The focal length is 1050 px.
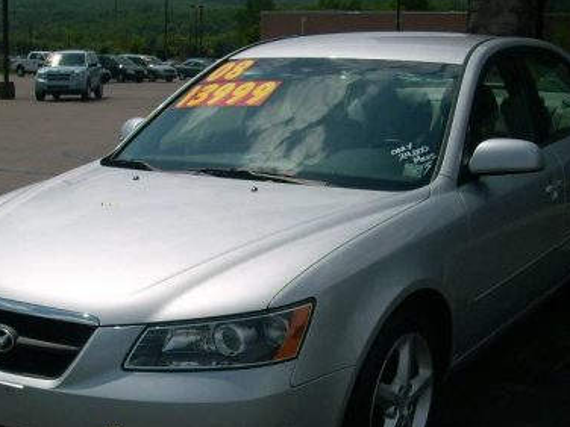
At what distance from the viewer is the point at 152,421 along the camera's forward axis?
3085 millimetres

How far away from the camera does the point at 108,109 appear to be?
3083 centimetres

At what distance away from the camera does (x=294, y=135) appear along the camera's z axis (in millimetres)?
4592

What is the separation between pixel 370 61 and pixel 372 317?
5.81ft

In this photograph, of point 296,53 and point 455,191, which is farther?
point 296,53

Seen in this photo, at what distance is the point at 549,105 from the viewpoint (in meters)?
5.58

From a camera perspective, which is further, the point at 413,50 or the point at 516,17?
the point at 516,17

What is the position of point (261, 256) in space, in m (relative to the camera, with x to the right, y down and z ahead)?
(-0.08, 0.14, 3.43)

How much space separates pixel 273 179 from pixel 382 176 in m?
0.45

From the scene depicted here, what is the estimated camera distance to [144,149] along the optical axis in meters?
4.96

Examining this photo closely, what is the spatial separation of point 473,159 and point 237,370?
5.26 feet

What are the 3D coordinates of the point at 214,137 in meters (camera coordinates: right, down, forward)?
(-0.32, -0.35, 4.78)

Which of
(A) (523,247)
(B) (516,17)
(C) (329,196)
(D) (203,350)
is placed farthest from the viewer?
(B) (516,17)

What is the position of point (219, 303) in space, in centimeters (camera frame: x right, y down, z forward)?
(-20, 28, 319)

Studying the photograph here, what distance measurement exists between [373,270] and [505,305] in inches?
55.2

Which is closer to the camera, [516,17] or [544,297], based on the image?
[544,297]

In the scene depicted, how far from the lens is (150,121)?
17.1ft

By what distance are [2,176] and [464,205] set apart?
9773mm

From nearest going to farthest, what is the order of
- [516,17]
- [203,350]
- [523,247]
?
1. [203,350]
2. [523,247]
3. [516,17]

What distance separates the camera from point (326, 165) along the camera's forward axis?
14.4 feet

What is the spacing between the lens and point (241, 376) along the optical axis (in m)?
3.13

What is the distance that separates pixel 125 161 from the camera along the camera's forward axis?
16.0ft

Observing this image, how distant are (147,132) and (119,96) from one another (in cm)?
3713
